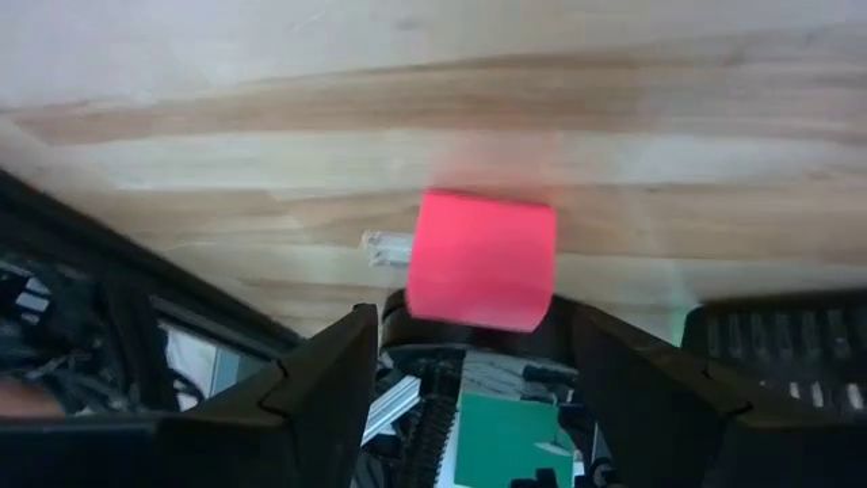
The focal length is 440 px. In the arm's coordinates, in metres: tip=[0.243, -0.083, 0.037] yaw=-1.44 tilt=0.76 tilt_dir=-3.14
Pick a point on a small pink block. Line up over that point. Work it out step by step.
Small pink block: pixel (481, 258)
Spot straight below the gripper: (490, 174)
Offset right in the picture ≈ 0.000 m
Offset up in the picture ≈ -0.008 m
Picture right, in the arm's axes = (cos(yaw), sin(yaw)) = (cos(-1.44), sin(-1.44)) = (0.130, -0.991)
Picture up, in the arm's axes = (-sin(yaw), cos(yaw)) = (0.991, 0.130)
Move = offset right × picture right + offset up × picture up = 0.000 × (0.130, -0.991) + (-0.008) × (0.991, 0.130) = (-0.008, -0.001) m
New position = tip + move = (0.243, -0.083) + (-0.008, -0.001) = (0.235, -0.084) m
Length of the move = √((-0.008)² + (-0.001)²) = 0.008 m
Lined up before moving (within 0.02 m)? 0.008 < 0.02, so yes
